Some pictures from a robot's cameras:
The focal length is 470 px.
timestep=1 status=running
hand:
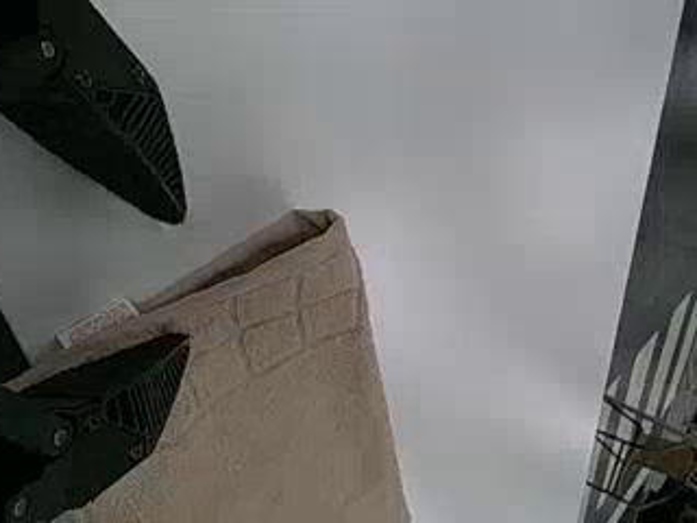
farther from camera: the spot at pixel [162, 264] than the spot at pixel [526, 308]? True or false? false
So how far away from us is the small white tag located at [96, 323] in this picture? 7 inches
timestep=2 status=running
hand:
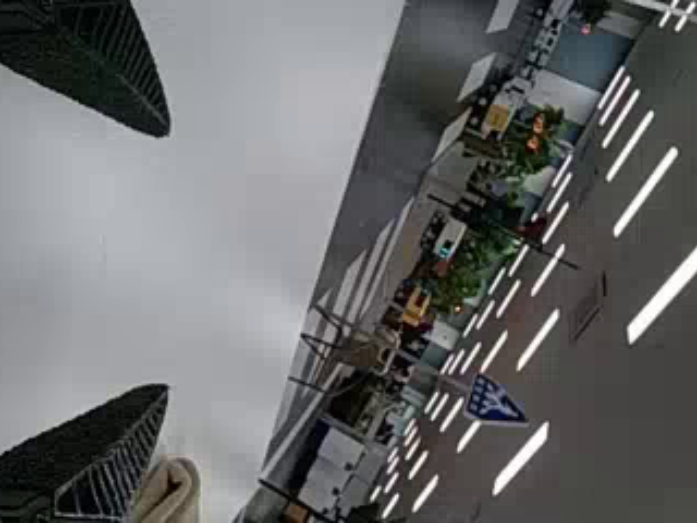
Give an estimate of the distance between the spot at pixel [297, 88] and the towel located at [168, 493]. 17 inches
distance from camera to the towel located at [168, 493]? 20 inches
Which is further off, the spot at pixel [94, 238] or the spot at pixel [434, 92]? the spot at pixel [434, 92]
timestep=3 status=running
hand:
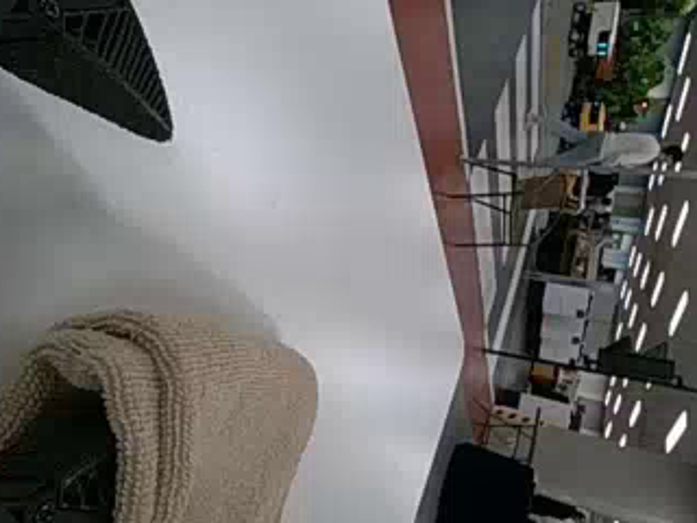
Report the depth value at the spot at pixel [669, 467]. 201 inches
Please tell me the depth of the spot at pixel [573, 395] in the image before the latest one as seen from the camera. 194 inches
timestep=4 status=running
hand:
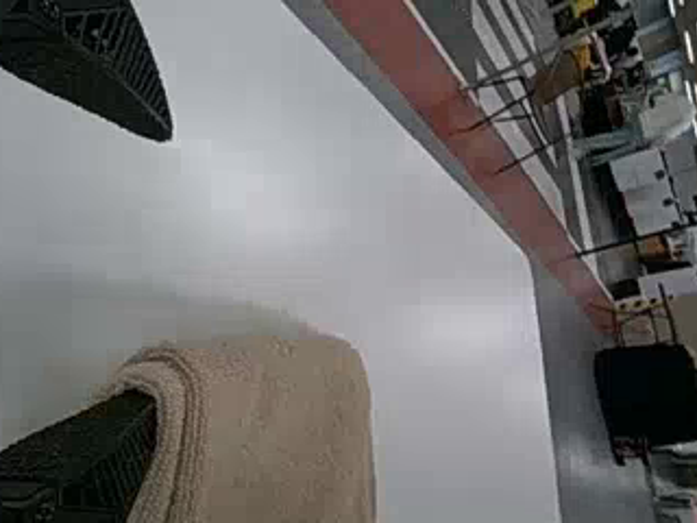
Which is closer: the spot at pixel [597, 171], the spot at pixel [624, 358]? the spot at pixel [624, 358]
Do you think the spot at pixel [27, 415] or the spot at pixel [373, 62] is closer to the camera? the spot at pixel [27, 415]
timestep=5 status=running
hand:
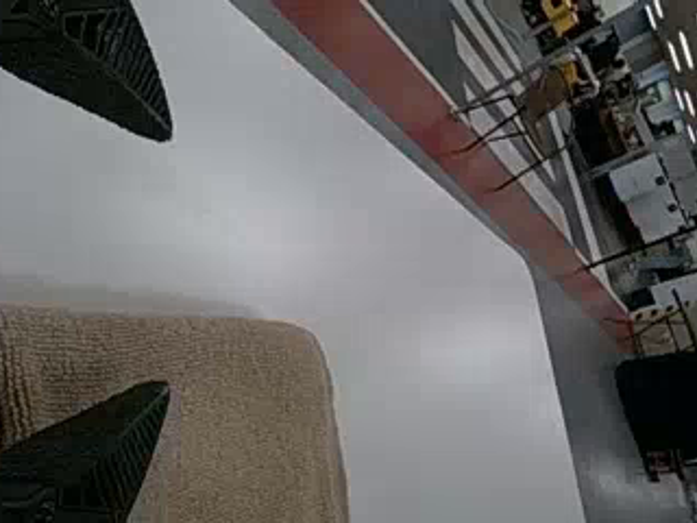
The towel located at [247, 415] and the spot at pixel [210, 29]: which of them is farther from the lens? the spot at pixel [210, 29]
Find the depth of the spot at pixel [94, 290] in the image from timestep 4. 9 inches
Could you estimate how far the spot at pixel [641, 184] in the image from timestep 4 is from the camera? 252 inches
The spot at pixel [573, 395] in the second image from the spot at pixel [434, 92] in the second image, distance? 137 inches
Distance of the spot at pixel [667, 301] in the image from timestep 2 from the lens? 154 inches
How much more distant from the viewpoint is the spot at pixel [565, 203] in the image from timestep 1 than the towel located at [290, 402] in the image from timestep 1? 6 inches
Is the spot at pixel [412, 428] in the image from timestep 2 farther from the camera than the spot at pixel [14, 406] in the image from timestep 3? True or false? true
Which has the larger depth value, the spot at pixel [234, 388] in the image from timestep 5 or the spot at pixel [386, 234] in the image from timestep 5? the spot at pixel [386, 234] in the image from timestep 5
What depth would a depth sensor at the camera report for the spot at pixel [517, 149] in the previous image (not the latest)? 160 inches
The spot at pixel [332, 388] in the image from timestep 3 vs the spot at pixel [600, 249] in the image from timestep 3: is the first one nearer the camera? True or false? true
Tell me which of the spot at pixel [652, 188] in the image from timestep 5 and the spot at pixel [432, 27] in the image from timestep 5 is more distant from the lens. the spot at pixel [652, 188] in the image from timestep 5
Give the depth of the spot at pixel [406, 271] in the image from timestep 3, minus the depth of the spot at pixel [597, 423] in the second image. -144 inches
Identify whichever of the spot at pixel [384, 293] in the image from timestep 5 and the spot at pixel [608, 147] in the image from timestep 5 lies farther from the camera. the spot at pixel [608, 147] in the image from timestep 5
